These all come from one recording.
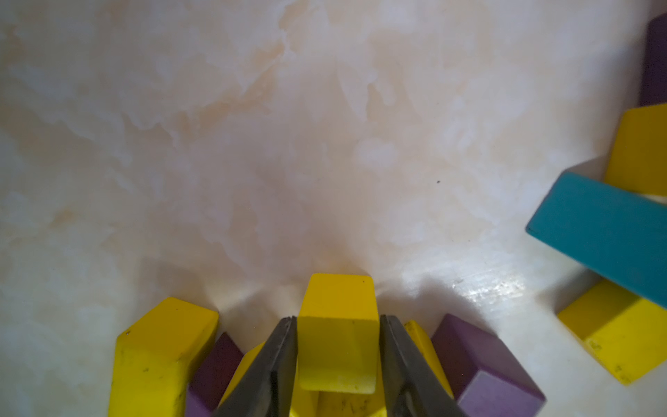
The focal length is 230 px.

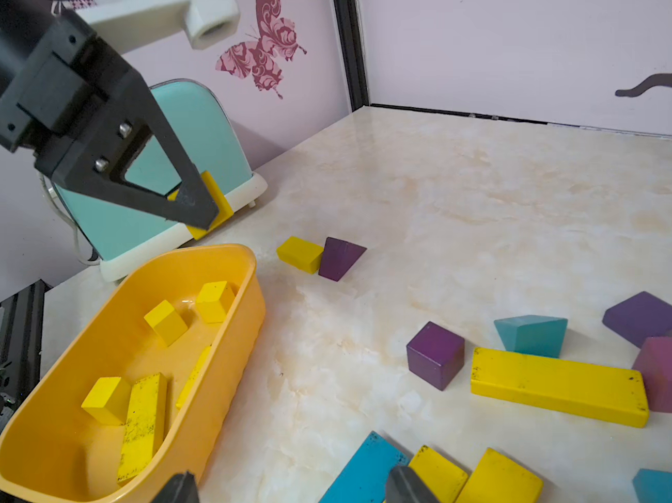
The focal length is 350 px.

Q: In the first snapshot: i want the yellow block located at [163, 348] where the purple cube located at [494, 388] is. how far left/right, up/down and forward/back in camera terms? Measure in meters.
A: right: 0.130, down: 0.009 and back: 0.009
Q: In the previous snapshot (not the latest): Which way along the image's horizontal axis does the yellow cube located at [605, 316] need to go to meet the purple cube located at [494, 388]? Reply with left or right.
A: left
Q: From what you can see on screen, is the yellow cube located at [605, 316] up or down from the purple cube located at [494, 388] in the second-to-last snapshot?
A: up
